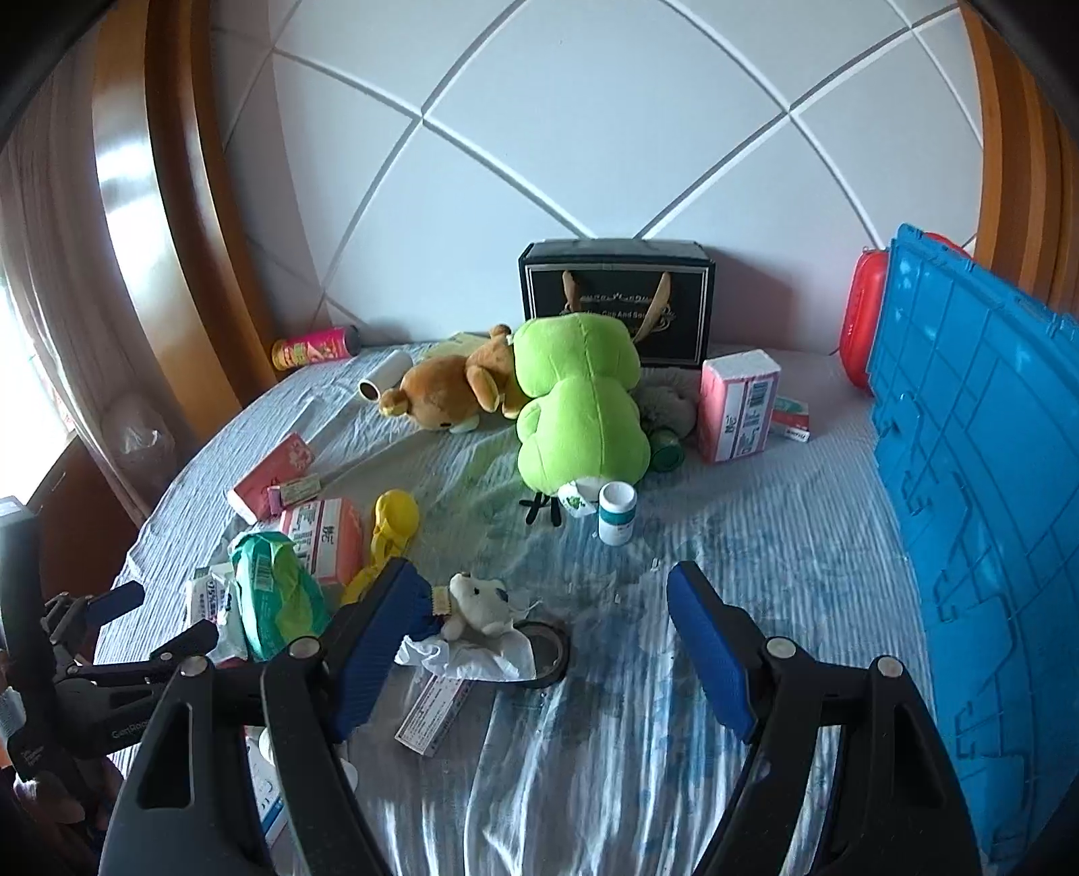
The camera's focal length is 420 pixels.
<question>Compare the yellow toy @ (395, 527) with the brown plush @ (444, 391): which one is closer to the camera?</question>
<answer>yellow toy</answer>
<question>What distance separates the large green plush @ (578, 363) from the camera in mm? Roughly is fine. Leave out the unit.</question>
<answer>407</answer>
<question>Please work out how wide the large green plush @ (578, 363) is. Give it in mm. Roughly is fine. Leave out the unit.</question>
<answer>114</answer>
